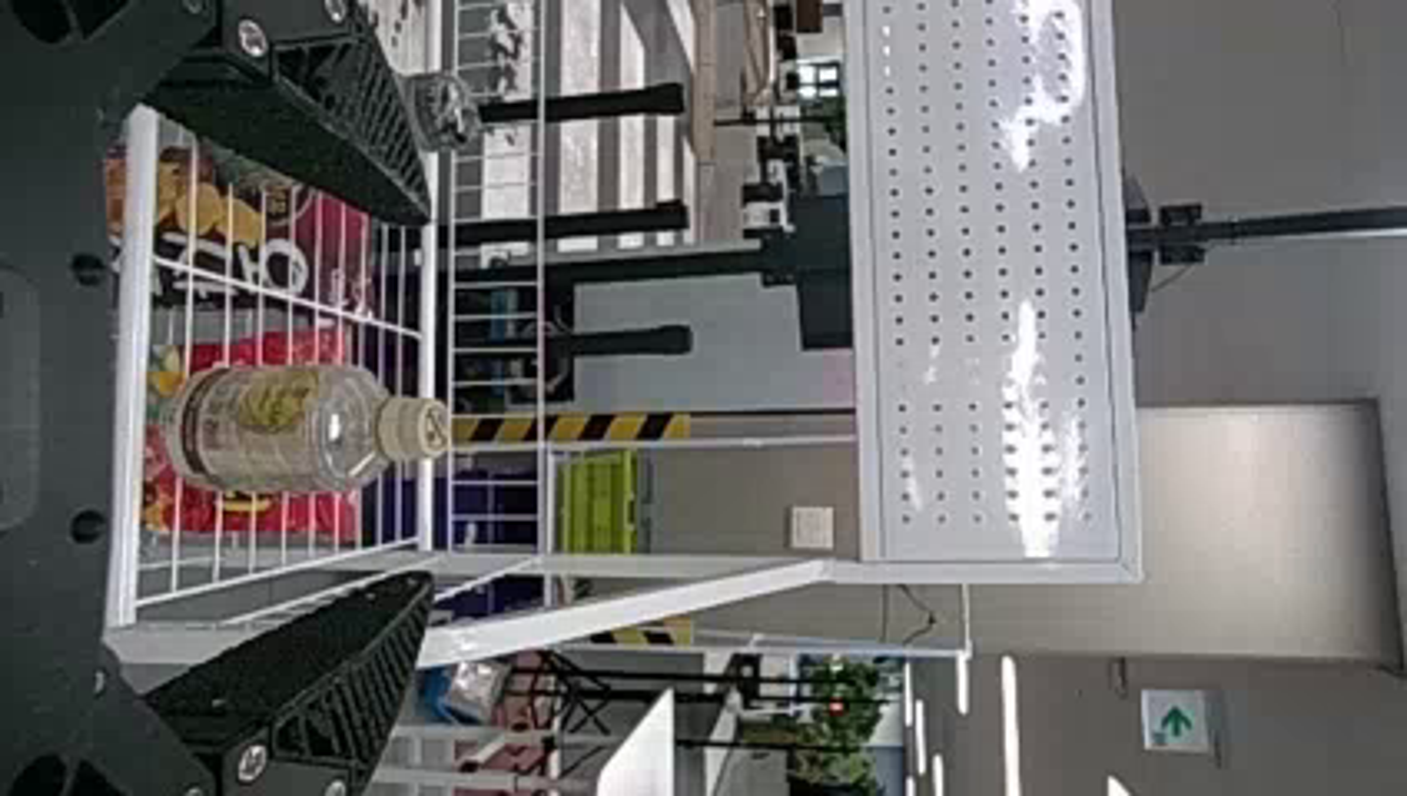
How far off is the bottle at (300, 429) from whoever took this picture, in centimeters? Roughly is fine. It's about 33 centimeters away.
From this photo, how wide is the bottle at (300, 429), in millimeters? 60 millimeters or so.
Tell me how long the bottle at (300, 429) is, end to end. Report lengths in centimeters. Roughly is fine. Estimated 14 centimeters.
